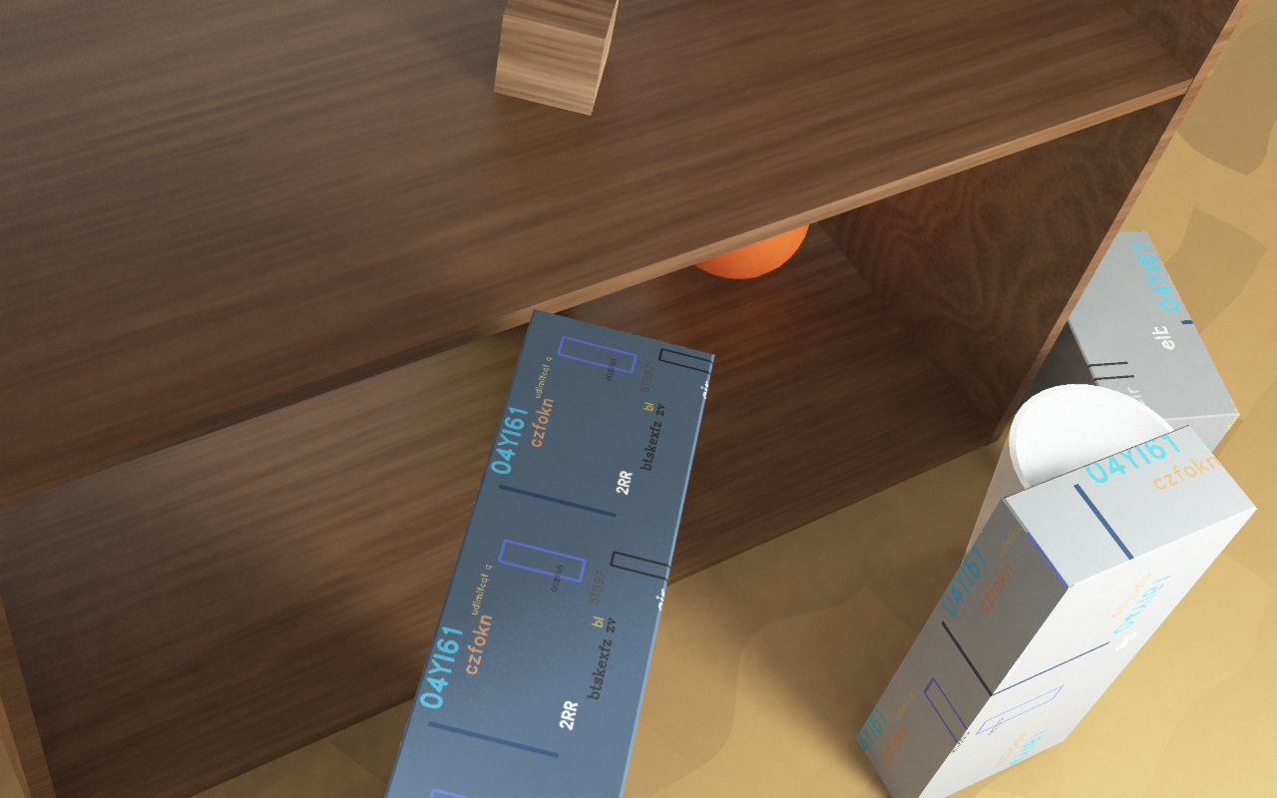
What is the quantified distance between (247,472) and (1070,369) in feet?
1.29

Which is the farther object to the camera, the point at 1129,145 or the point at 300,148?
the point at 1129,145

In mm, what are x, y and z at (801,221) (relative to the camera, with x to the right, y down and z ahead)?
(56, -61, 575)

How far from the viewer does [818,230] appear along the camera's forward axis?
0.91 m

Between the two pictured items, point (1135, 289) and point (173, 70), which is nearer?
point (173, 70)

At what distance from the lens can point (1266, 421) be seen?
2.912 feet

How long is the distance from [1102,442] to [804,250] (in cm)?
21.2

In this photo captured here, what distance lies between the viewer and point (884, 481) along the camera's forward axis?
2.662 feet

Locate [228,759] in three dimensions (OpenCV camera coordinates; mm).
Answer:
(-165, 146, 672)

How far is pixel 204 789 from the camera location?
26.36 inches

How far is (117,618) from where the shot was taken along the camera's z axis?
2.301 ft

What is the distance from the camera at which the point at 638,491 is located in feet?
1.46

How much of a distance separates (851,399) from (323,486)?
0.27 metres

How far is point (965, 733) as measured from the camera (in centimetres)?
65.1

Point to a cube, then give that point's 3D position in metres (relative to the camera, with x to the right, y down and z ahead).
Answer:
[555,51], at (-0.028, -0.118, 0.562)

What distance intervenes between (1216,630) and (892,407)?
189mm

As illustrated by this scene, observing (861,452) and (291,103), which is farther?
(861,452)

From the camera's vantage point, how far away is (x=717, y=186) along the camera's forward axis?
57.1 cm
